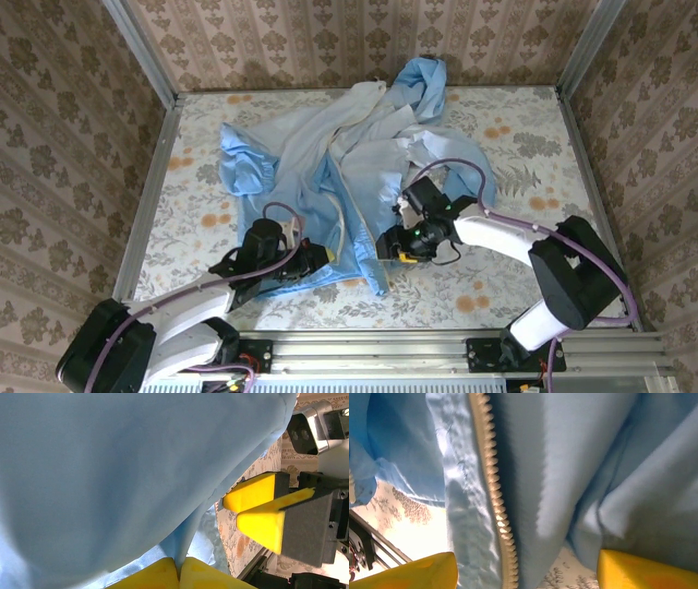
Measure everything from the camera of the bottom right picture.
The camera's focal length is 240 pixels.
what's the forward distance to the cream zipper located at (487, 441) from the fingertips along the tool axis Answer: The remaining forward travel before the fingers are even with the cream zipper located at (487, 441) is 2.0 centimetres.
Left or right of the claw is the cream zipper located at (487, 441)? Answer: Compared with the jaws, the cream zipper located at (487, 441) is off to the left.
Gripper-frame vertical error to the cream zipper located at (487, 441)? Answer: To line the gripper up with the cream zipper located at (487, 441) in its own frame, it must move 4.3 centimetres up.
